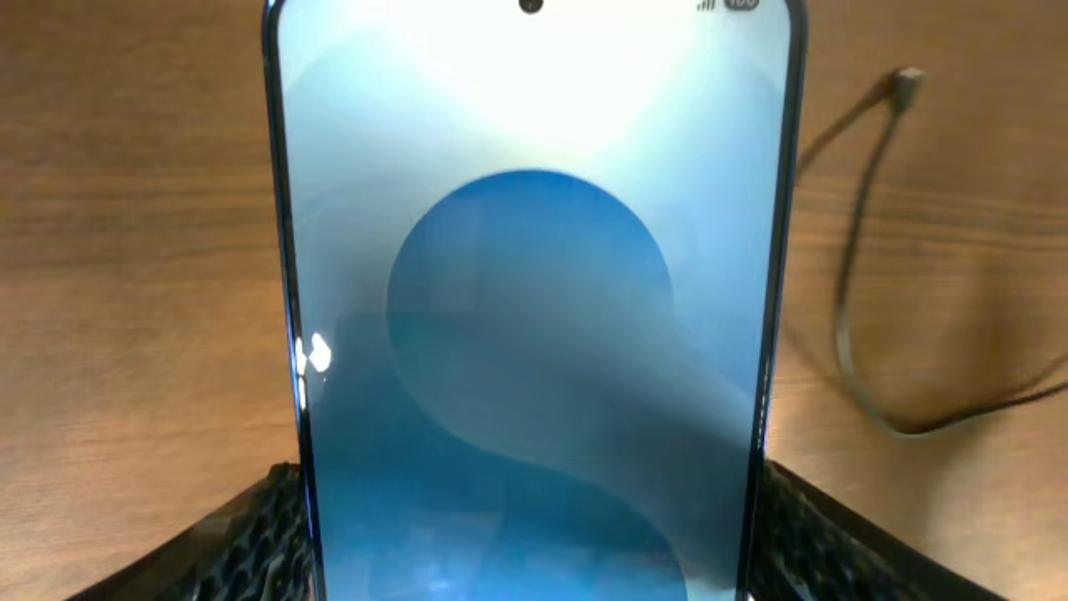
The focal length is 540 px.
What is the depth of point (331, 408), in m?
0.081
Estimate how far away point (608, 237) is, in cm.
8.0
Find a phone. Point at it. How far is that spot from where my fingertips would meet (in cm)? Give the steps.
Where the fingertips would meet: pixel (529, 493), depth ≈ 9.5 cm
Phone: pixel (531, 147), depth ≈ 7.8 cm
Ahead = object depth − fingertip depth = 7.8 − 9.5 = -1.7 cm
Right of the fingertips ≈ 0.0 cm
Down from the fingertips ≈ -5.6 cm
Distance = √(ahead² + right² + down²) = √((-1.7)² + 0.0² + (-5.6)²) = 5.9 cm
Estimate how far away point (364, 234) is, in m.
0.078
